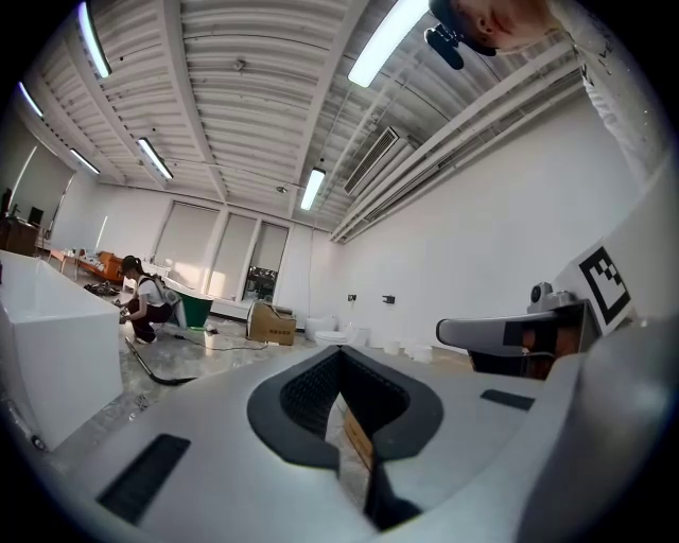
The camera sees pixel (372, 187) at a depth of 226.0 cm.
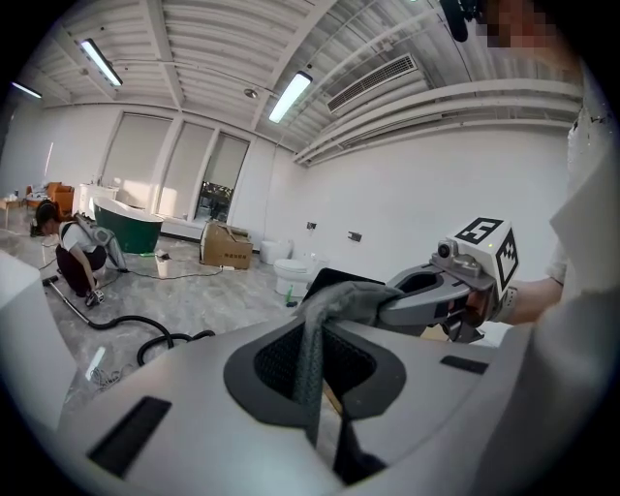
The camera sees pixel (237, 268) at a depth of 233.2 cm.
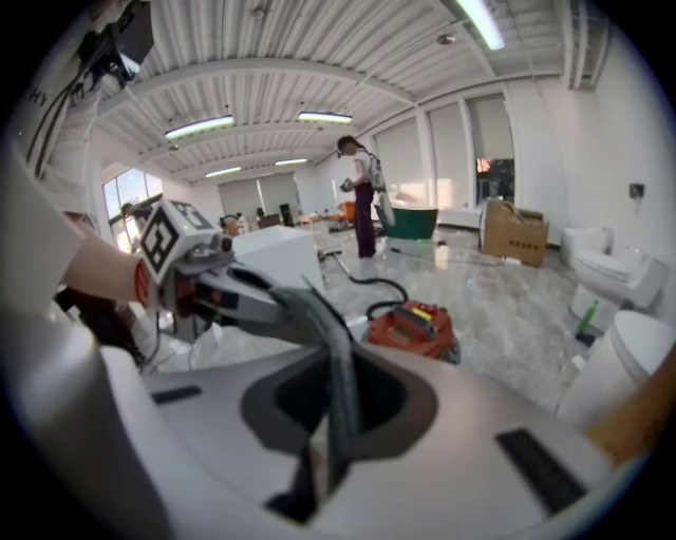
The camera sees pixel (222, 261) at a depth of 16.6 cm.
